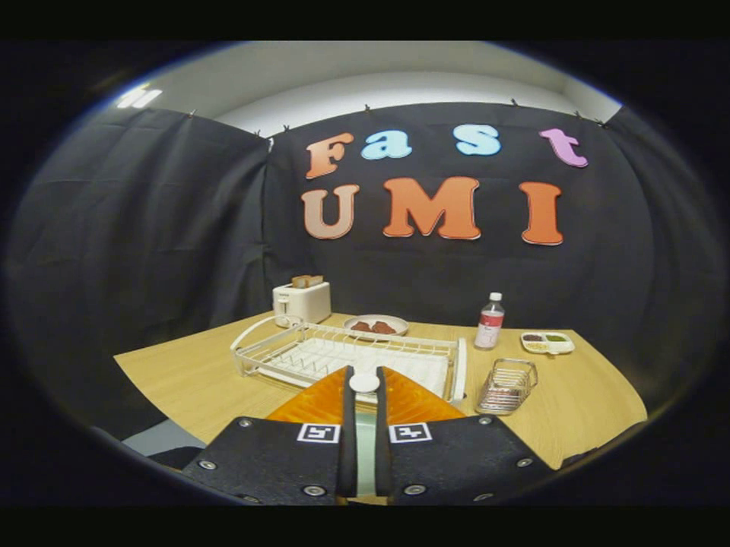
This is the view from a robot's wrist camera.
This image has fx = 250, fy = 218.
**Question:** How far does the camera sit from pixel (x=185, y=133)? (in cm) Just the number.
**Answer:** 69.8

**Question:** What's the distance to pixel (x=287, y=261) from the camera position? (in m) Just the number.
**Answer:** 1.104

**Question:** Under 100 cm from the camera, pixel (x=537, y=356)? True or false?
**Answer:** True

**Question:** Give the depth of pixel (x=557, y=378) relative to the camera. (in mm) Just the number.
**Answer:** 389

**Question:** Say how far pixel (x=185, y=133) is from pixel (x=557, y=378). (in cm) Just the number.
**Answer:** 160.6

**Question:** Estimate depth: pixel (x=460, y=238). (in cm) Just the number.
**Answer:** 80.5

